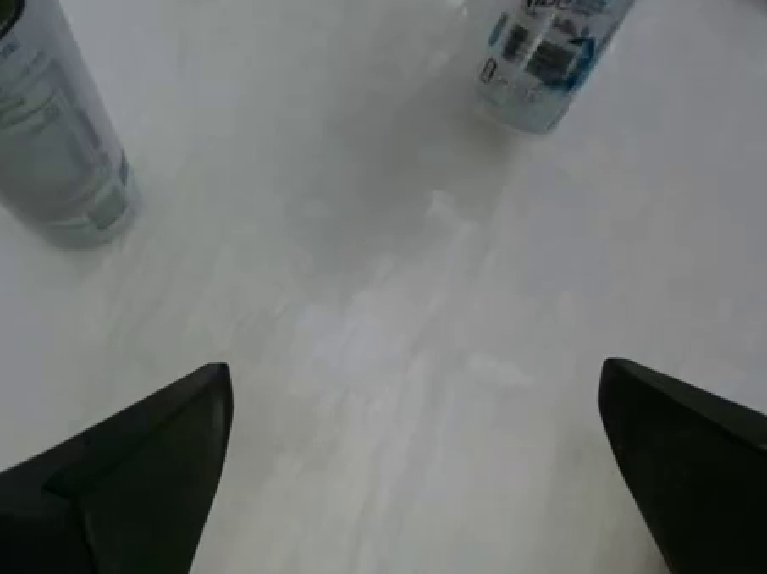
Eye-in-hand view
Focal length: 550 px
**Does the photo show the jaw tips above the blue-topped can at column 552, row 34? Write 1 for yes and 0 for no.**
0

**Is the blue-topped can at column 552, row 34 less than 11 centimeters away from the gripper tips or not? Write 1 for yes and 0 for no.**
0

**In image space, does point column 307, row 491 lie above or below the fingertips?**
below

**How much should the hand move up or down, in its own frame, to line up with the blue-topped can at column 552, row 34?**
up 8.6 centimeters

